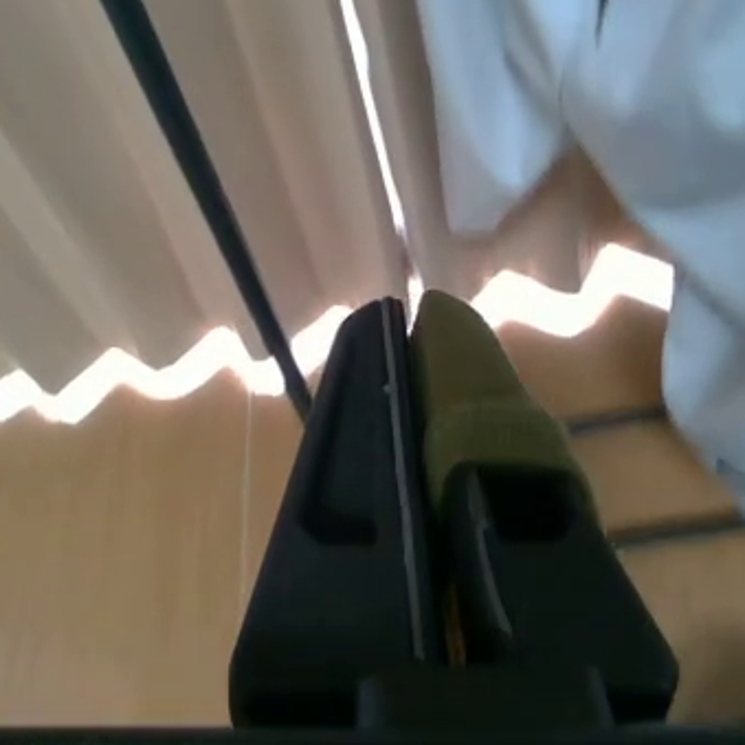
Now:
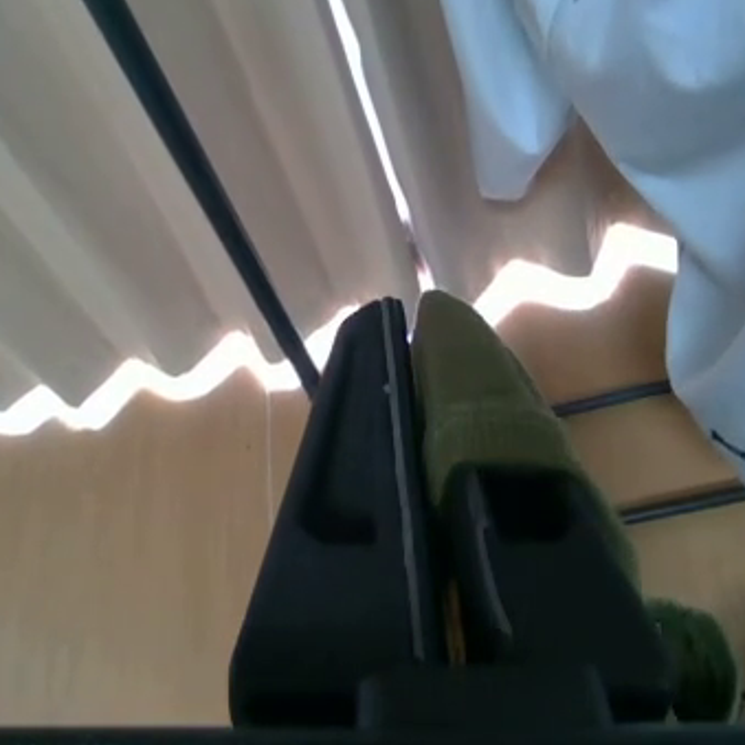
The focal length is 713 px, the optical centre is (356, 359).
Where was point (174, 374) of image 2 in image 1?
[157, 367]
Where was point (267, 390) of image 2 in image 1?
[249, 392]
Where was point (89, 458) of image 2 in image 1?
[64, 449]
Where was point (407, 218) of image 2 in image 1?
[402, 226]
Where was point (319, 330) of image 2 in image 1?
[304, 332]
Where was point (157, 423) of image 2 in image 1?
[135, 418]
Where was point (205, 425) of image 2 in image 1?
[185, 423]
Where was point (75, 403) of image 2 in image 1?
[53, 390]
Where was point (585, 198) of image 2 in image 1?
[578, 222]
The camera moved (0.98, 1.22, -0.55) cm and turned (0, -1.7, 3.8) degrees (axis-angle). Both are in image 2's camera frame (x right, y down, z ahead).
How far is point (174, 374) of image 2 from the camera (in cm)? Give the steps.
Same point in image 1: (157, 367)
Lens distortion: small
With the camera's turn undone = (157, 367) rotated by (0, 1.7, -3.8) degrees = (181, 379)
Parallax in x = 181 - 174 = 7 px, too small to triangulate
Estimated depth ≈ 119.6 cm
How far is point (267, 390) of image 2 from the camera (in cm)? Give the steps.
Same point in image 1: (249, 392)
Lens distortion: small
With the camera's turn undone = (249, 392) rotated by (0, 1.7, -3.8) degrees = (273, 398)
Parallax in y = 398 - 390 = 8 px, too small to triangulate
Estimated depth ≈ 113.3 cm
